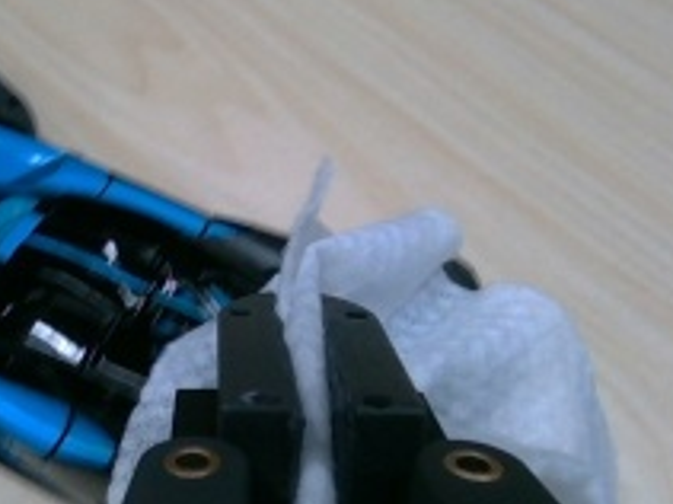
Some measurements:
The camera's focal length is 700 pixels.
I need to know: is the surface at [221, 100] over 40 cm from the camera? no
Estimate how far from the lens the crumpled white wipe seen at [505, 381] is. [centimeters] approximately 11.5 cm
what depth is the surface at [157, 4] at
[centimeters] approximately 22.9 cm
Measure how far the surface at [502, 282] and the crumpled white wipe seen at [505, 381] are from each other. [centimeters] approximately 6.5 cm
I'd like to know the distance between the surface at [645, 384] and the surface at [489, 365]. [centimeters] approximately 6.7 cm
